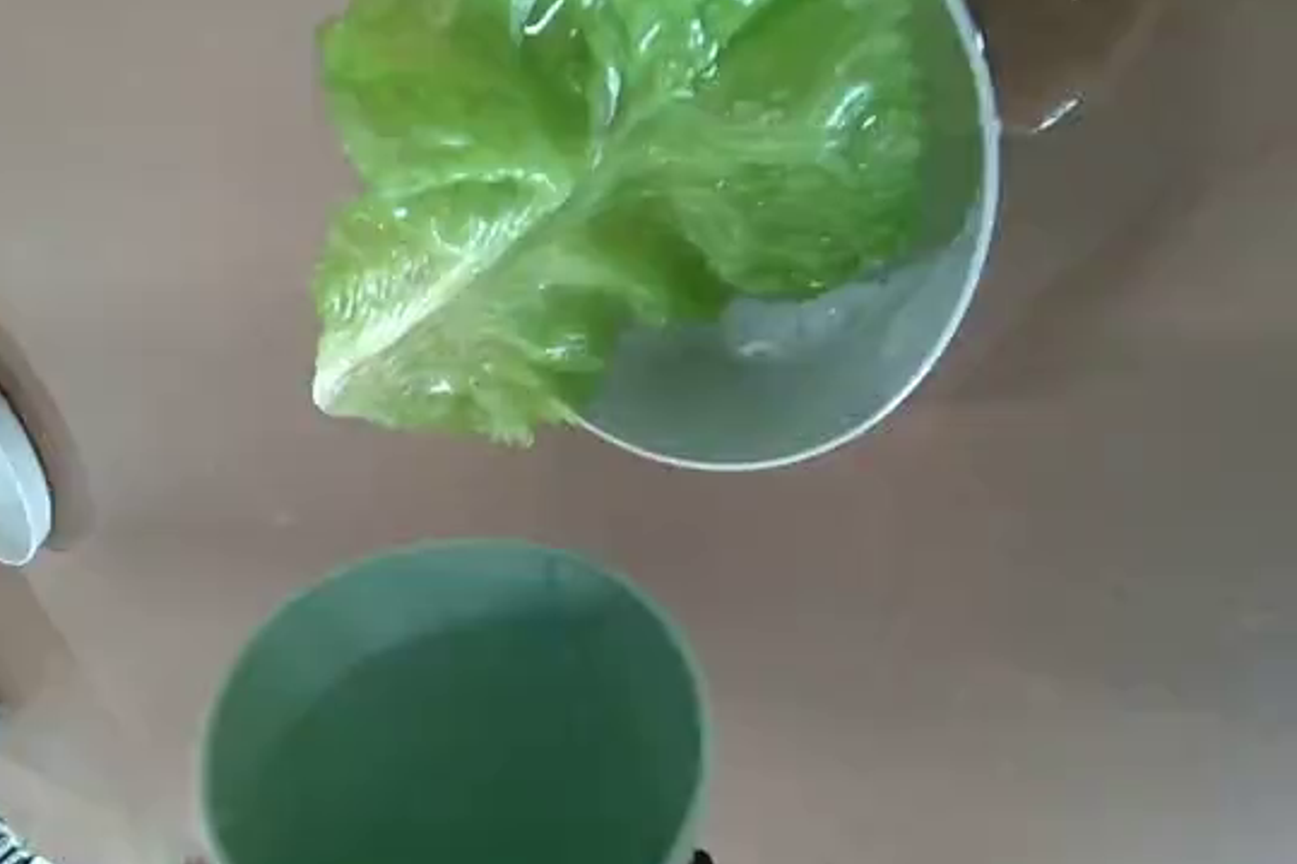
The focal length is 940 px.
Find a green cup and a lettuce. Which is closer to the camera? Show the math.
Green cup: pixel (453, 766), depth ~ 15.6 cm
Lettuce: pixel (576, 179), depth ~ 18.9 cm
Compare the depths: 15.6 < 18.9
Closer: green cup
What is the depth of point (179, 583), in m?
0.521
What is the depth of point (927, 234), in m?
0.164
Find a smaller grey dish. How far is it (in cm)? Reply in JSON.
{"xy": [792, 369], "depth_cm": 21.2}
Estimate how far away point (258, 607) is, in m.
0.481
